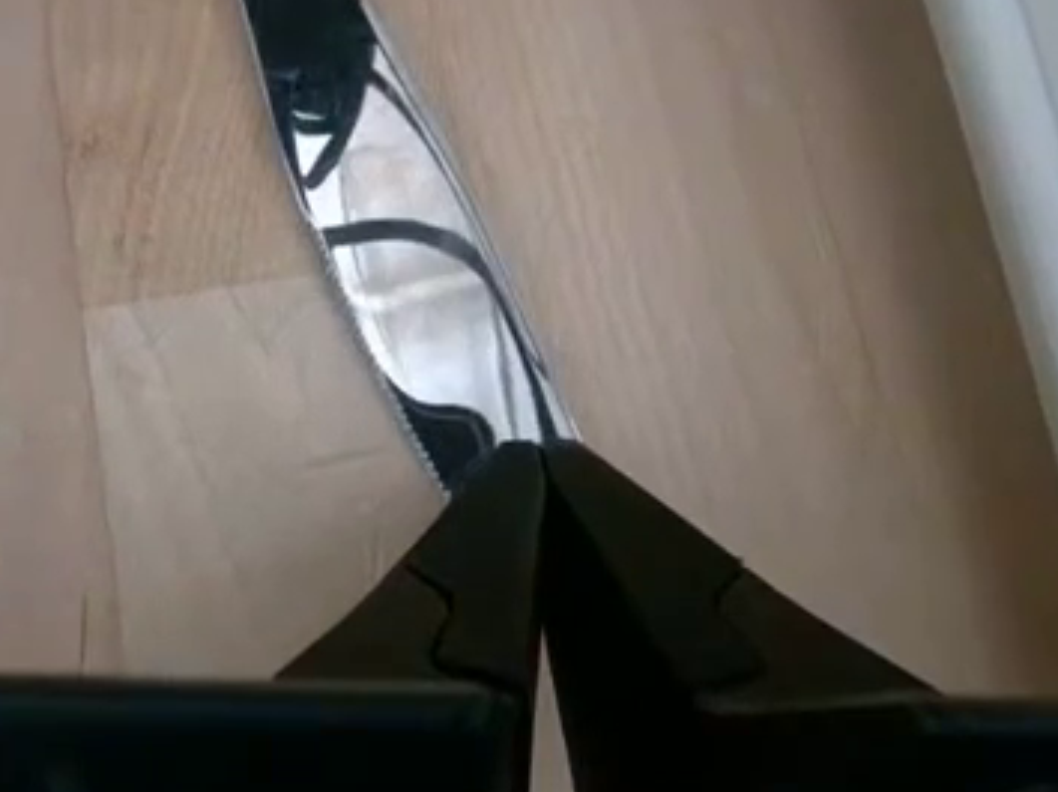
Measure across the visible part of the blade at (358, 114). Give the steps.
Actual span ≈ 1.5 cm
Opposite edges: (281, 150), (412, 90)
Apparent span = √((412 − 281)² + (150 − 90)²) = 144 px
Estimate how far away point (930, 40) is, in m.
0.11
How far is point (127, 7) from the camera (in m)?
0.10
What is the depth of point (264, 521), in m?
0.09
